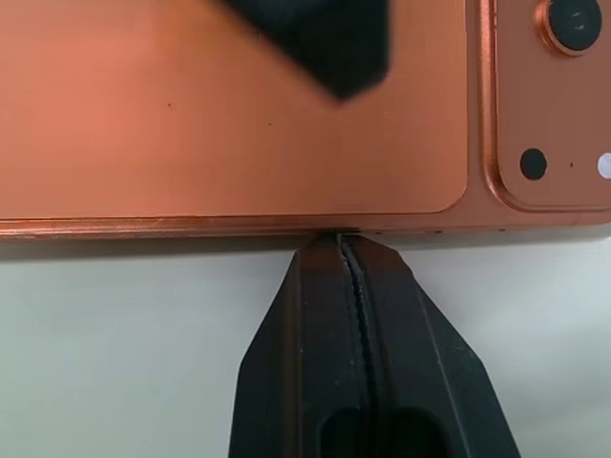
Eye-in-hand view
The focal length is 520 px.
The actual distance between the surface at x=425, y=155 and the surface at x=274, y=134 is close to 3 cm.
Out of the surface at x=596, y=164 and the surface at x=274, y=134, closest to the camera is the surface at x=274, y=134.
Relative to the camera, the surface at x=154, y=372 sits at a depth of 9 cm.
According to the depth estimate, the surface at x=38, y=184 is 8 cm from the camera.
